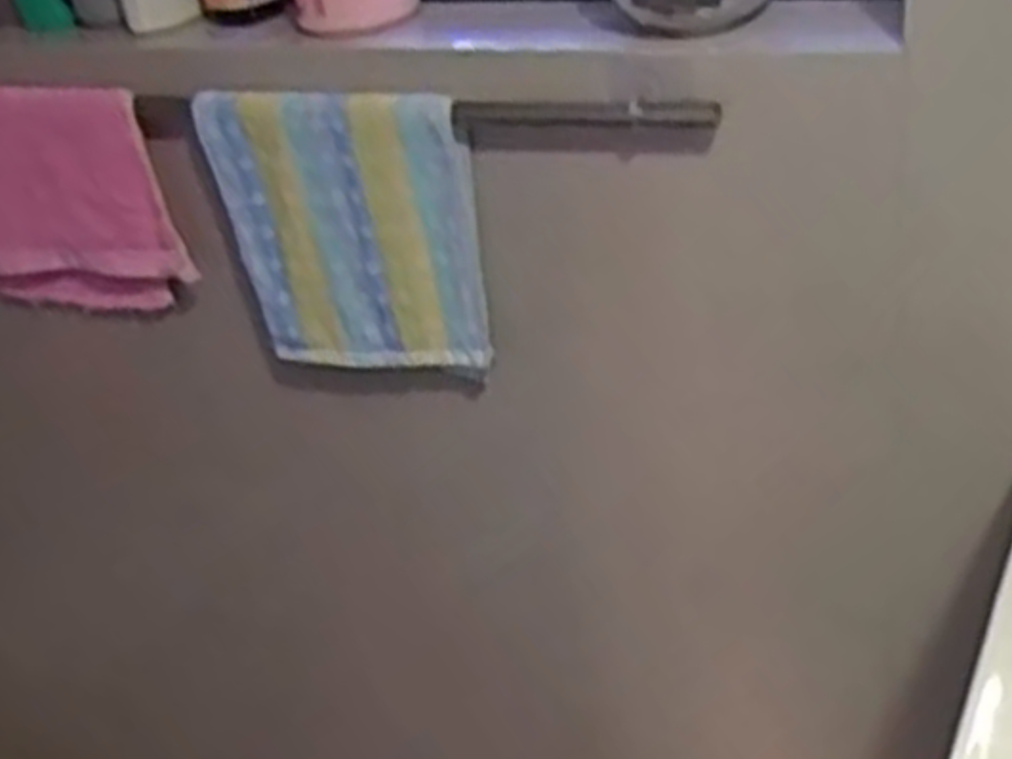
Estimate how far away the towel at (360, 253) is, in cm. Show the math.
Edge pixels: (192, 102), (488, 372)
True size: about 32.9 cm
Apparent size = sqrt((488 - 192)^2 + (372 - 102)^2) = 401 px
Focal length: about 1350 px
Distance = focal length * true size / apparent size = 1350 * 32.9 / 401 = 110.8 cm
